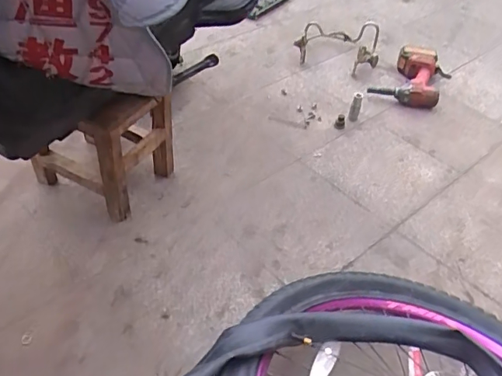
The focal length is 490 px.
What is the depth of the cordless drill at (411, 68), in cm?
153.4
